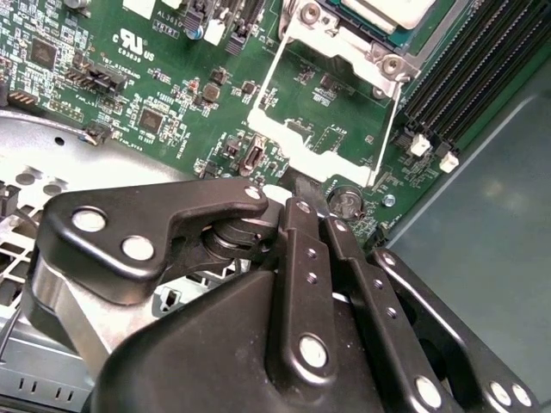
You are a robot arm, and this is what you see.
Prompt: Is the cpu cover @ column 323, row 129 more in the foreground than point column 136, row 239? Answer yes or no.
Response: no

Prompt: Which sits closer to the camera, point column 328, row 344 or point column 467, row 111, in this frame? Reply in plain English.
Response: Point column 328, row 344 is the nearer one.

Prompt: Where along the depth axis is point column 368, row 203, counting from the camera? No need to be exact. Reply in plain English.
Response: 21 cm.

